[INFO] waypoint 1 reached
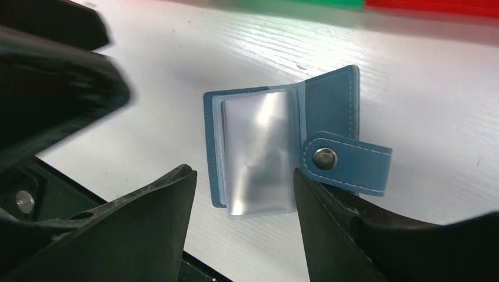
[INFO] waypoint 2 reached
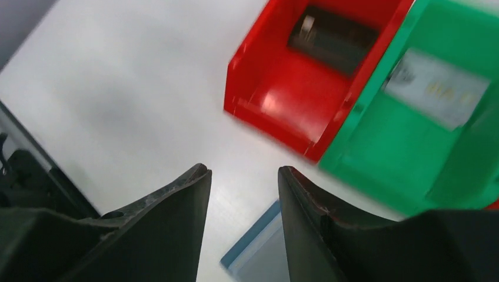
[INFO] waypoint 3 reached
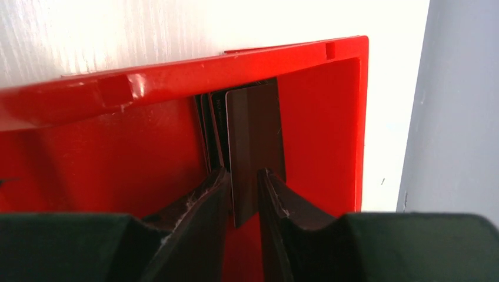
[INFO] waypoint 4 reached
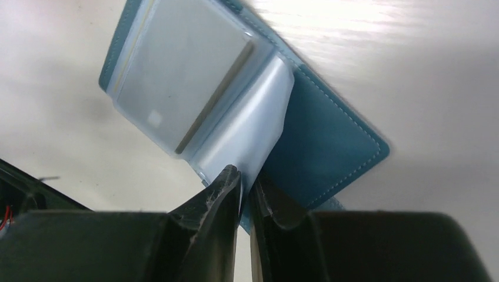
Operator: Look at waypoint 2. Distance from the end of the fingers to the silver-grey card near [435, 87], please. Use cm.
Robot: 24.3
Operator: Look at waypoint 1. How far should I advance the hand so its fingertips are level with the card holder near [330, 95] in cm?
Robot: 3.3
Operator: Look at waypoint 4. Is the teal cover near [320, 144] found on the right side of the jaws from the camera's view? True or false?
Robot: true
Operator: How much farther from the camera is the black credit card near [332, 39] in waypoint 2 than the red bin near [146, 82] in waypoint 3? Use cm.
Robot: 22.0
